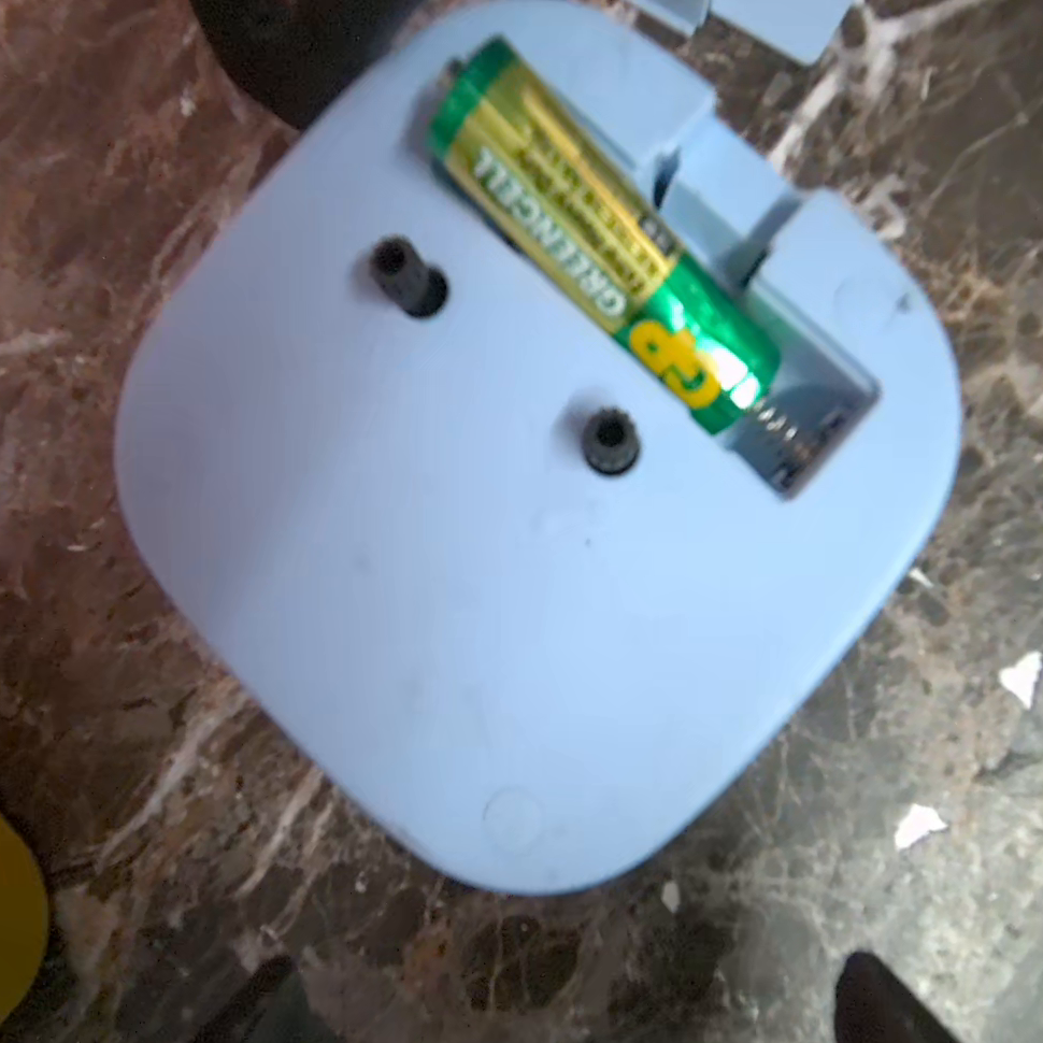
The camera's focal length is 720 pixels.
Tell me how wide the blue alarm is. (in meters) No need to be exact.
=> 0.09 meters
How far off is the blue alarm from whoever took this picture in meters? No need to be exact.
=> 0.08 meters
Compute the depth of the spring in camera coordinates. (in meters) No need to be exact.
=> 0.08 meters
